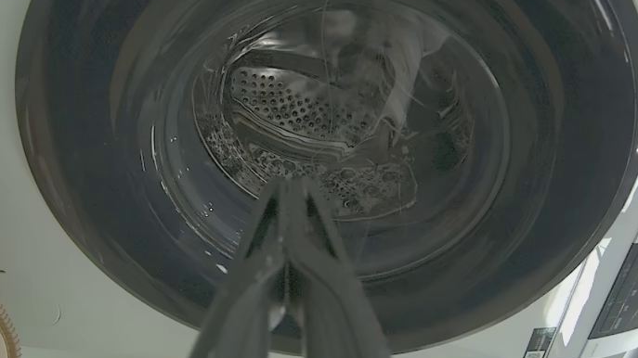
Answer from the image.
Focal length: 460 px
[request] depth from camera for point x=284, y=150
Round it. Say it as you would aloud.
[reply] forty-five centimetres
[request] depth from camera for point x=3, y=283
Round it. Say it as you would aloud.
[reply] fifty-two centimetres
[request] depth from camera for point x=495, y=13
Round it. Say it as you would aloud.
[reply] thirty-two centimetres
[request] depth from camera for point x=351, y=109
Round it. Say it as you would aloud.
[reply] forty-three centimetres
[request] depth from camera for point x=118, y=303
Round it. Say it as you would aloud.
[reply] fifty-one centimetres
